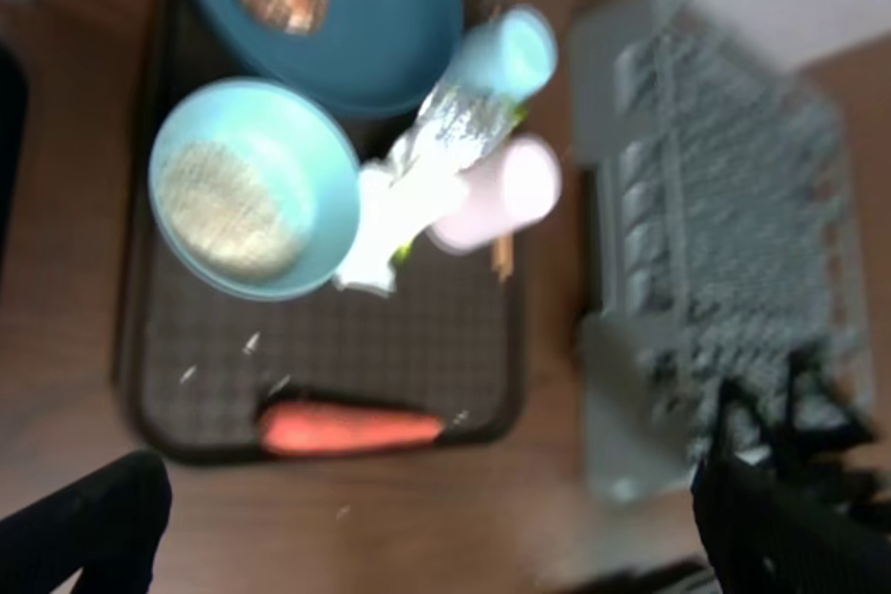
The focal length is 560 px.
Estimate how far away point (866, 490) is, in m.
0.36
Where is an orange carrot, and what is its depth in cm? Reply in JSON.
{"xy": [304, 430], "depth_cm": 32.5}
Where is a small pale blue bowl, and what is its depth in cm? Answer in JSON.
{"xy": [248, 114], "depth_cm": 31.9}
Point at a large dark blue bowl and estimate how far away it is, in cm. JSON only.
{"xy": [366, 64], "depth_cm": 40.6}
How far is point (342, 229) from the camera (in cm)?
34.5
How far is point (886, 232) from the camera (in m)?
0.80
